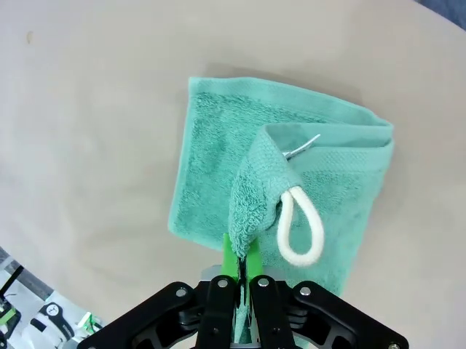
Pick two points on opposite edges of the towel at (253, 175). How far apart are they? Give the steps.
Physical span ≈ 17.6 cm
Edges: (180, 156), (371, 206)
Span in the image = √((371 - 180)² + (206 - 156)²) = 197 px
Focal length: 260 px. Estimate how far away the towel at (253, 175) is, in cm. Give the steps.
Depth = focal length × physical span / span in the image = 260 × 17.6 / 197 = 23.2 cm
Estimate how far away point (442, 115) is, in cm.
18.2
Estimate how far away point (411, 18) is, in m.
0.160
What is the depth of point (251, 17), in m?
0.195
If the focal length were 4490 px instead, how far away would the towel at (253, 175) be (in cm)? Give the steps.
Depth = focal length × physical span / span in the image = 4490 × 17.6 / 197 = 401.1 cm
